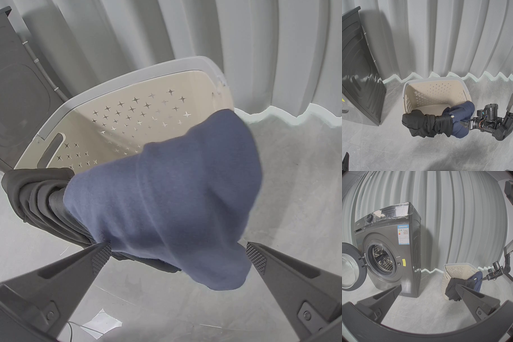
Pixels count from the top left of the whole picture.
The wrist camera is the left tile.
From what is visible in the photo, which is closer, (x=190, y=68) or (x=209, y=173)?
(x=209, y=173)

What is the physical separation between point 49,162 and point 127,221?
32.7 cm

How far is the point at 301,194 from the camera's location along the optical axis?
0.345 meters

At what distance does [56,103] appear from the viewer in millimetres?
496

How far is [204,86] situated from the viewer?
0.728 feet

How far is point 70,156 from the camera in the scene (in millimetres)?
335

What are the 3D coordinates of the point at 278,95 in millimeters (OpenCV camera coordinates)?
(453, -318, 485)

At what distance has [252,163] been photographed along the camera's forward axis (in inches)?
3.05

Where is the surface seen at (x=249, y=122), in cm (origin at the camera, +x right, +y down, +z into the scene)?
(34.0, -20.7, 56.7)

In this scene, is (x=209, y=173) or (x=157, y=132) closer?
(x=209, y=173)

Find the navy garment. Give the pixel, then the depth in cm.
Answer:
[170, 190], 7.7 cm

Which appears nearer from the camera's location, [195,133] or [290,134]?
[195,133]

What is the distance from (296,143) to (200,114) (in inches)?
17.30

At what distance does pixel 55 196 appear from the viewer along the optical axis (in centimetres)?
15.2

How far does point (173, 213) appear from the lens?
0.078m

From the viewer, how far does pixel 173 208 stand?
7.8 centimetres

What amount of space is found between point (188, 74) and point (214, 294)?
485 mm

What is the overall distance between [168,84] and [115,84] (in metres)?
0.118
